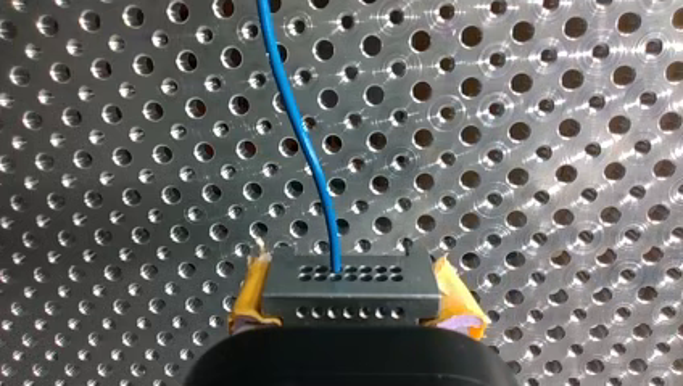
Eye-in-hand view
How far back from the lens is the surface at column 216, row 225? In centimeters, please.
23.9 cm
Estimate the camera's range to the surface at column 208, row 52. In centimeters, please.
21.0 cm
The surface at column 300, row 49 is how far from the camera? In centimeters, please.
20.5 cm
Estimate the distance between the camera and the surface at column 161, row 39. In centimeters, please.
21.2 cm
is the surface at column 553, row 65 closer than 34 cm to the camera
Yes
What's the depth to the surface at column 242, row 151? In centimeters, please.
22.5 cm
how far is it the surface at column 242, row 151 to the surface at column 300, row 49
In centimeters, please.
5.4 cm
Along the viewing direction, how far away is the surface at column 128, row 116? In centimeters, please.
22.3 cm
